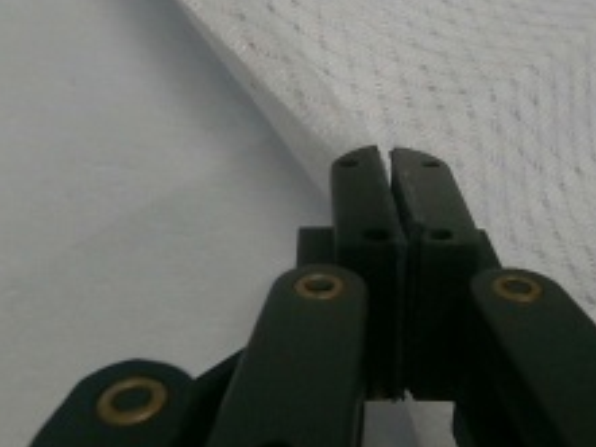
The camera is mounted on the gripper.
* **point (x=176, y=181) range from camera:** 122 millimeters
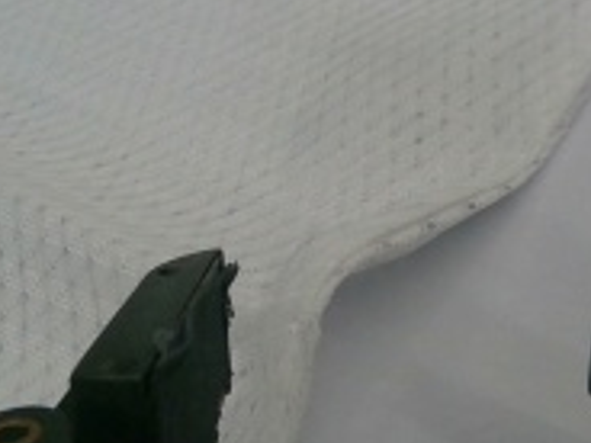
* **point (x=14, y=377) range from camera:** 158 millimeters
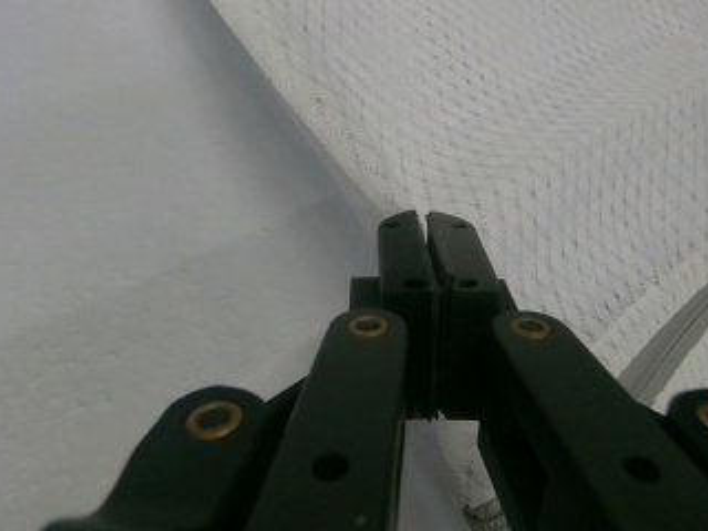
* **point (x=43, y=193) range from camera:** 119 millimeters
